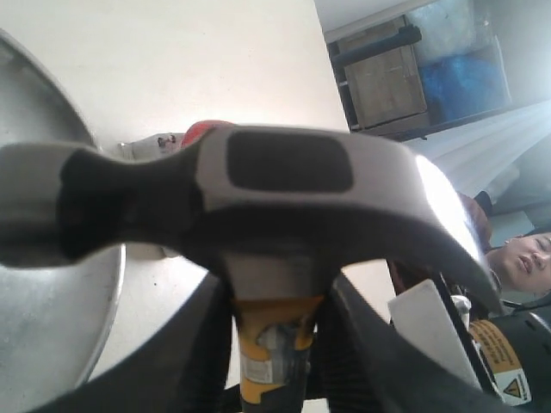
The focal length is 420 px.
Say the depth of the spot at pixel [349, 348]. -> Depth: 8.2 cm.
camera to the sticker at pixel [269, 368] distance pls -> About 10.7 cm.
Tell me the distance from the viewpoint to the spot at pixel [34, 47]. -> The depth is 24.0 cm.
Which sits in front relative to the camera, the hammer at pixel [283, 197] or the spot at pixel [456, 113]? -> The hammer at pixel [283, 197] is the nearer one.
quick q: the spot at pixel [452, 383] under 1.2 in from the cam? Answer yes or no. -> No
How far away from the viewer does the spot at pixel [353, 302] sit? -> Close to 9.6 cm.
